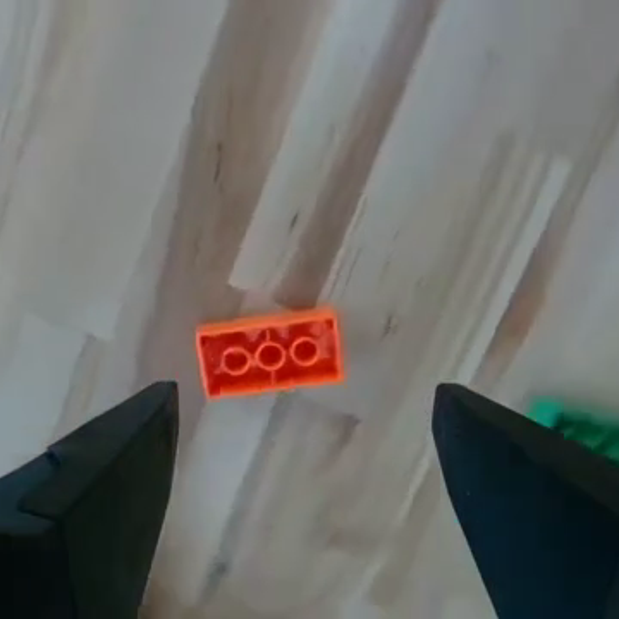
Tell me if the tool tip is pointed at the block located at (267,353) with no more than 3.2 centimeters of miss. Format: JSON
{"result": false}

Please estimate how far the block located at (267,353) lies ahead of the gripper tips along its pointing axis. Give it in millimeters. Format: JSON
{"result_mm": 145}

